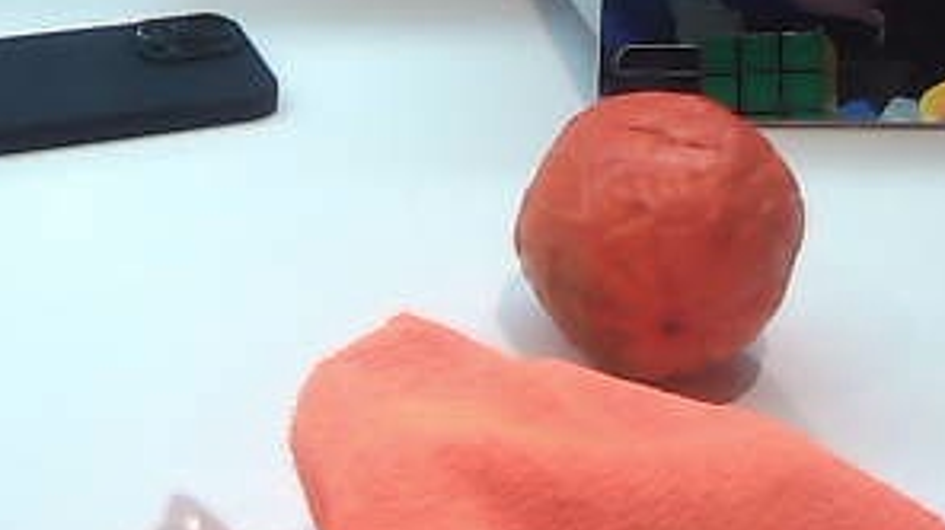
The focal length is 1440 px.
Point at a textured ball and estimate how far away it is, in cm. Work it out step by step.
Pixel: (662, 221)
Edges: (544, 157), (775, 311)
Apparent size = √((775 - 544)² + (311 - 157)²) = 278 px
Actual size ≈ 6.9 cm
Distance from the camera = focal length · actual size / apparent size = 1440 · 6.9 / 278 = 35.7 cm
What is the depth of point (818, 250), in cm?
45.0
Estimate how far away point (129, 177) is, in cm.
49.3
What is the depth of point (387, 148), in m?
0.512
